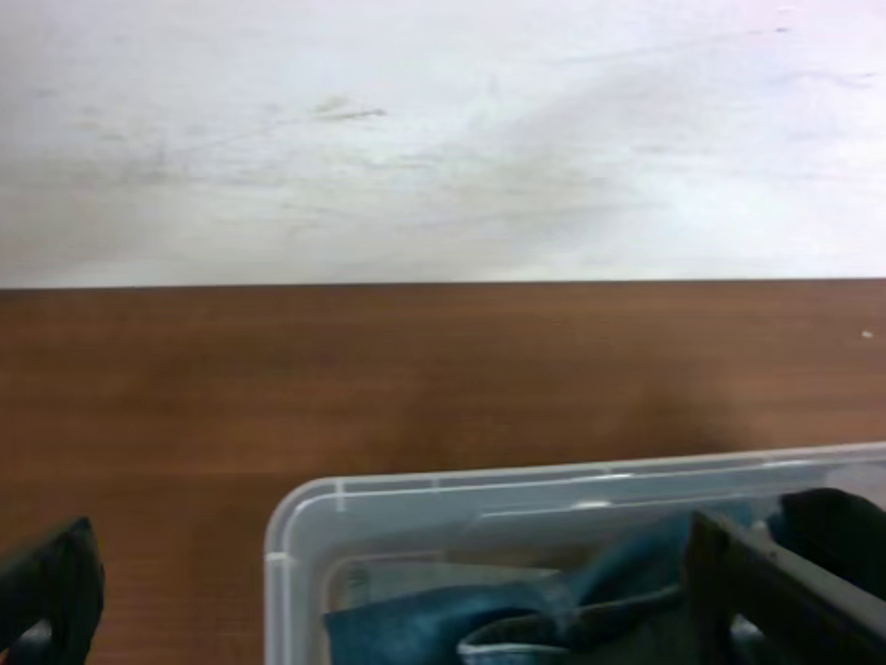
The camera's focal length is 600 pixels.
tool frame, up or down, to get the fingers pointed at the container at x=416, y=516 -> For pointing at the container at x=416, y=516, the required vertical shift in gripper coordinates is down.
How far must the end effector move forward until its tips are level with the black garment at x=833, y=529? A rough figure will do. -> 15 centimeters more.
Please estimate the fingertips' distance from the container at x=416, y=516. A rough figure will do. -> Close to 20 centimeters.
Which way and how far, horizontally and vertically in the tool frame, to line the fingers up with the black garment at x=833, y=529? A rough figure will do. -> Shift 21 centimeters to the right and 14 centimeters down.
